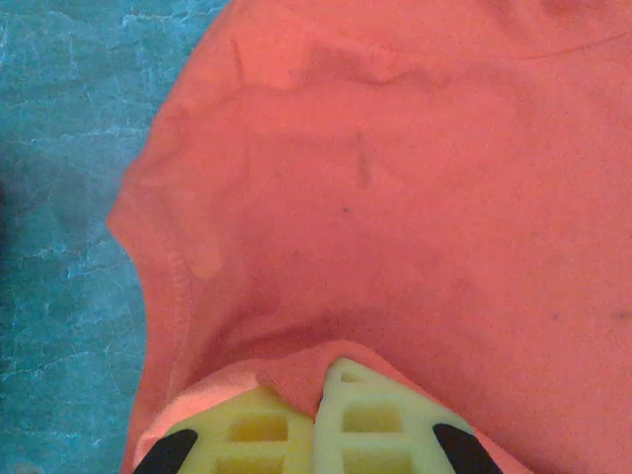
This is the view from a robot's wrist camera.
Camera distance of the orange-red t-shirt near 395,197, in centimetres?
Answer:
18.6
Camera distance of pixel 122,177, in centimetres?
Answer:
19.9
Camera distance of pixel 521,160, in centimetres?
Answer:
18.0
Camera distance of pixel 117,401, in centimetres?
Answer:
20.7
